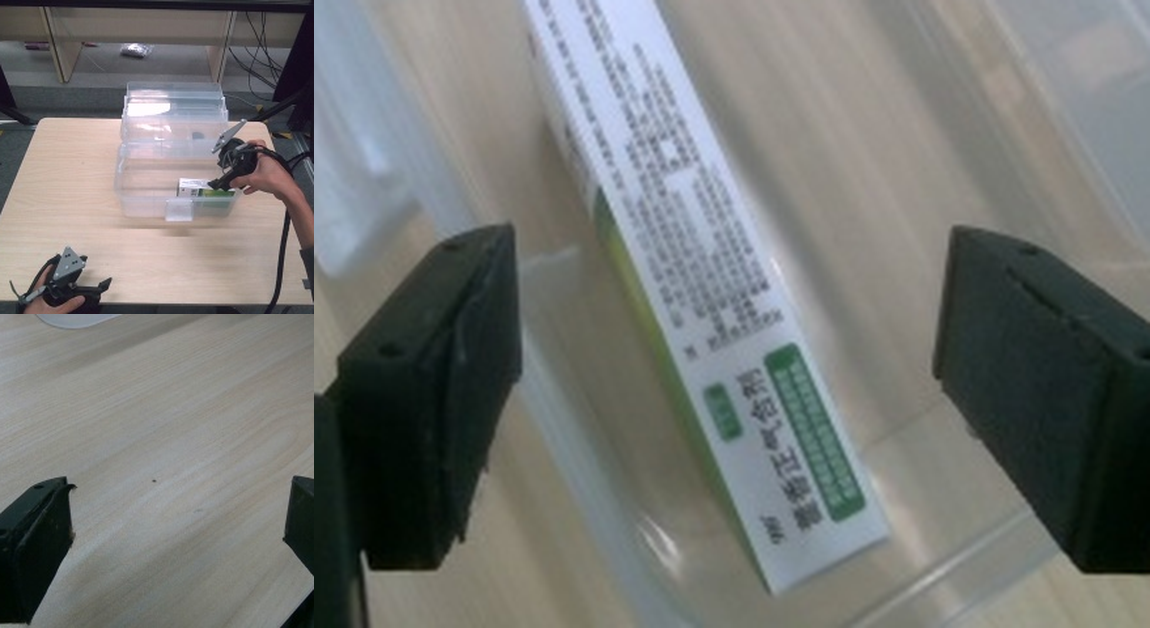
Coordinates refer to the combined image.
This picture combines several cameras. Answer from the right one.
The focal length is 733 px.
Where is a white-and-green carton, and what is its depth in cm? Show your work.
Pixel: (692, 253)
Edges: (634, 289), (760, 232)
Size in pixels = sqrt((760 - 634)**2 + (289 - 232)**2) = 138 px
Actual size ~ 2.9 cm
Depth = focal length * actual size / size in pixels = 733 * 2.9 / 138 = 15.4 cm
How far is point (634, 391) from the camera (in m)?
0.242
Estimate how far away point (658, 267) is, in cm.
15.1
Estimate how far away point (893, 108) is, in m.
0.268
